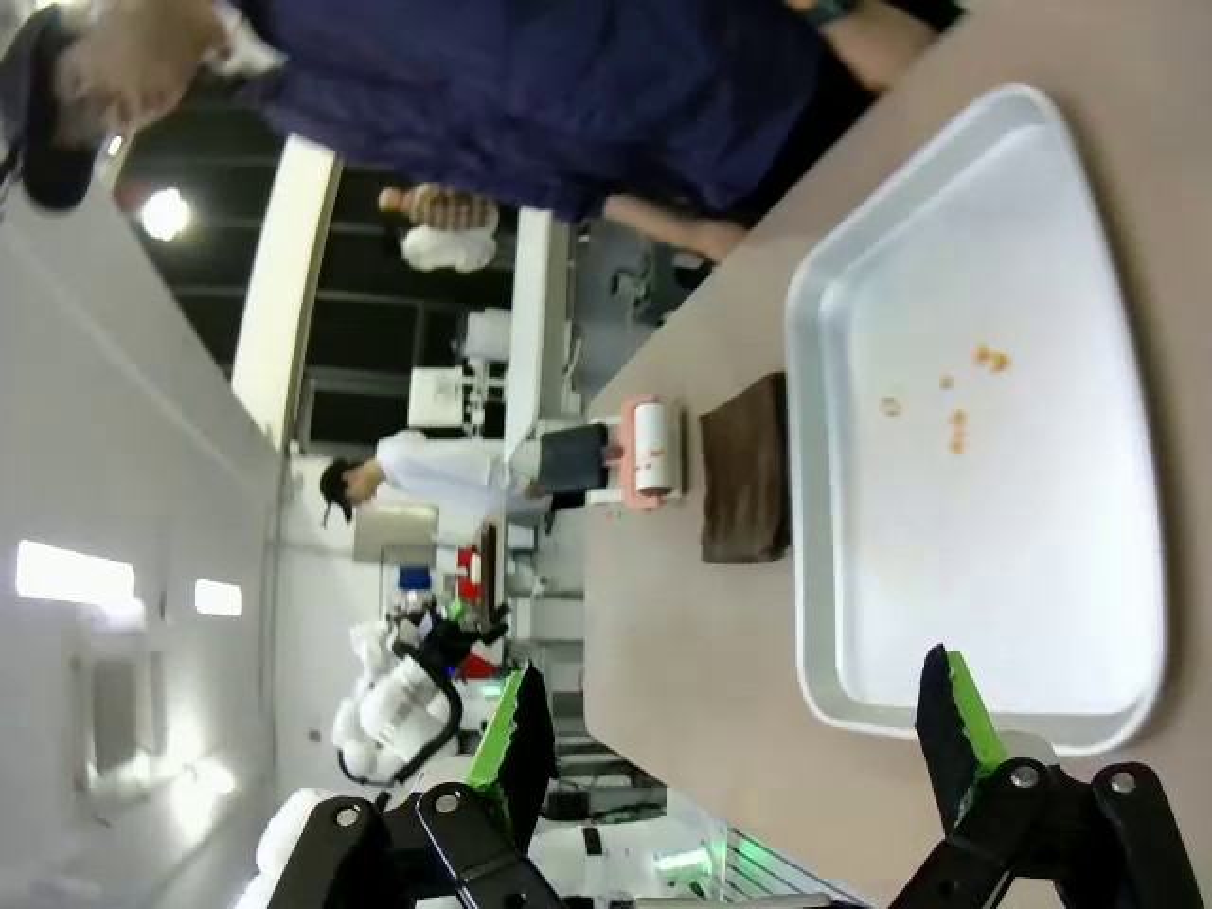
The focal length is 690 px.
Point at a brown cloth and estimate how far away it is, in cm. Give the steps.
Position in the image: (747, 510)
Edges: (743, 393), (745, 563)
Size in the image = √((745 − 743)² + (563 − 393)²) = 170 px
Real size ≈ 16.2 cm
Depth = focal length × real size / size in the image = 690 × 16.2 / 170 = 65.8 cm
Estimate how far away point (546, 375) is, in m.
2.022
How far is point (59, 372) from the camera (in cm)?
206.2
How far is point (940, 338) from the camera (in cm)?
39.6
